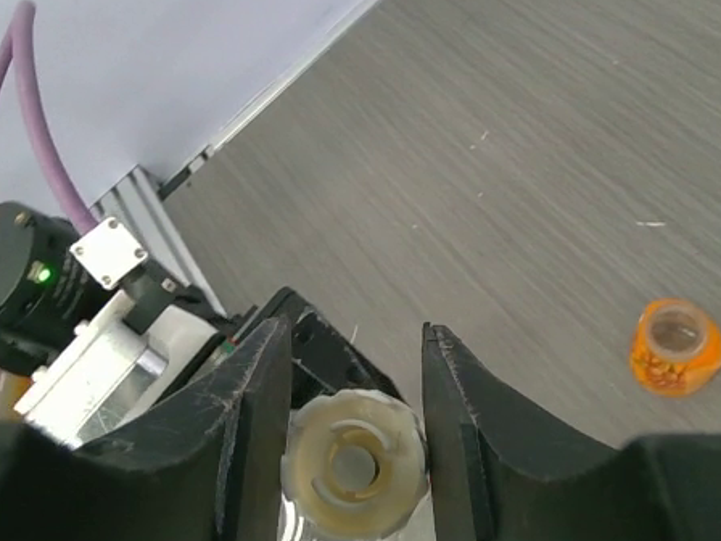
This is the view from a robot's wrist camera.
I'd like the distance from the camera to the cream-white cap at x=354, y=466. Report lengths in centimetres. 13.2
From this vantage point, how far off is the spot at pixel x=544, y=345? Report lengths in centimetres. 55.2
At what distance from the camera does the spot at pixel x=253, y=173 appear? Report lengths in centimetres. 75.1
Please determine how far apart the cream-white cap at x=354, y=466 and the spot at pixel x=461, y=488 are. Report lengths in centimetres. 4.5
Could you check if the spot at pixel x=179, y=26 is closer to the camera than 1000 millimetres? yes
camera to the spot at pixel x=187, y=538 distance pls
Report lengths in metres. 0.064
